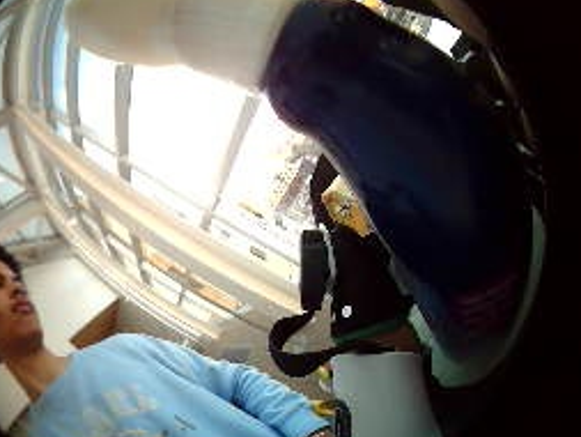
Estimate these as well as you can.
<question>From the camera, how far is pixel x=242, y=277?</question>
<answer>1261 mm.</answer>
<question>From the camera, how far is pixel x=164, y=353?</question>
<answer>224 mm.</answer>
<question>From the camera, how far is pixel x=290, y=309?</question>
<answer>1282 mm.</answer>
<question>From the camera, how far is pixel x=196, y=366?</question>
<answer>257 mm.</answer>
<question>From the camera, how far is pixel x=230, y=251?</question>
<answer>1321 mm.</answer>
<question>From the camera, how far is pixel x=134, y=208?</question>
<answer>1070 mm.</answer>
